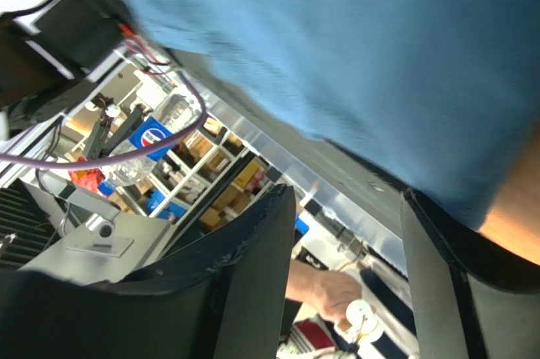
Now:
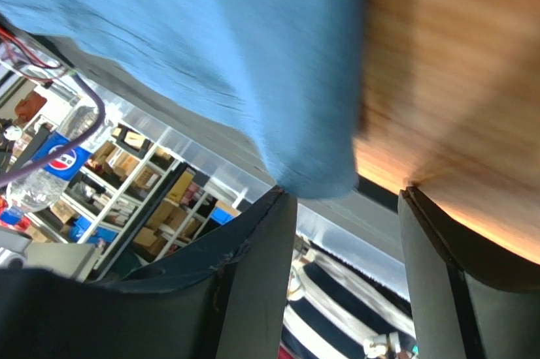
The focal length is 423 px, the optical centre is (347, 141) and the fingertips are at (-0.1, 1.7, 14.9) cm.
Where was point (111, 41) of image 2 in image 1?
[245, 70]
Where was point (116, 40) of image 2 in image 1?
[251, 70]
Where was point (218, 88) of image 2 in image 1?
[351, 123]
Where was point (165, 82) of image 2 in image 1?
[293, 110]
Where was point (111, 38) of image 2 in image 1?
[246, 68]
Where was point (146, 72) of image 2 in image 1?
[274, 101]
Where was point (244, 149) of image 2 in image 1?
[323, 157]
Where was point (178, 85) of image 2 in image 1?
[306, 114]
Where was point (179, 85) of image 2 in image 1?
[307, 114]
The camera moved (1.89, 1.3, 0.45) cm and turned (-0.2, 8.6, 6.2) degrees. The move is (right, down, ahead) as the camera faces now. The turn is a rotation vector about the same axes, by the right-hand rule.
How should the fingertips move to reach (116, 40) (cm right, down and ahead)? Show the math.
Same point in image 1: (251, 70)
Lens distortion: small
With the camera's turn undone = (251, 70) rotated by (0.2, -8.6, -6.2) degrees = (174, 80)
Disparity in x = 174 − 116 = 58 px
Pixels from centre = 174 − 347 = -173 px
Depth = (focal length × move right − pixels from centre × move ahead) ÷ disparity = (423 × 1.89 − (-173) × 0.45) ÷ 58 = (799.47 − (-77.85)) ÷ 58 = 877.32 ÷ 58 = 15.1 cm
Right of the camera ≈ -8.4 cm
Down from the camera ≈ -3.7 cm
Offset = (right, down, depth) − fingertips = (-8.4, -3.7, 15.1) − (-0.1, 1.7, 14.9) = (-8.3, -5.4, 0.2) cm
Would the fingertips close on that exact spot? no
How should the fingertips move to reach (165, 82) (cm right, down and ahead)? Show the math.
Same point in image 1: (293, 110)
Lens distortion: small
With the camera's turn undone = (293, 110) rotated by (0.2, -8.6, -6.2) degrees = (224, 117)
Disparity in x = 224 − 165 = 59 px
Pixels from centre = 224 − 347 = -123 px
Depth = (focal length × move right − pixels from centre × move ahead) ÷ disparity = (423 × 1.89 − (-123) × 0.45) ÷ 59 = (799.47 − (-55.35)) ÷ 59 = 854.82 ÷ 59 = 14.5 cm
Right of the camera = (x − centre x) × depth ÷ focal length = (165 − 347) × 14.5 ÷ 423 = -6.2 cm
Down from the camera = (y − centre y) × depth ÷ focal length = (82 − 141) × 14.5 ÷ 423 = -2.0 cm
Offset = (right, down, depth) − fingertips = (-6.2, -2.0, 14.5) − (-0.1, 1.7, 14.9) = (-6.1, -3.7, -0.4) cm
Would the fingertips close on that exact spot? no
